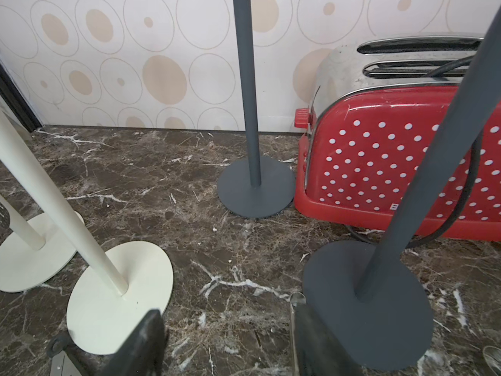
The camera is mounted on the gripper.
Q1. I need to know whether the red polka-dot toaster is less than 4 inches from the hand's fingertips.
A. Yes
B. No
A1. B

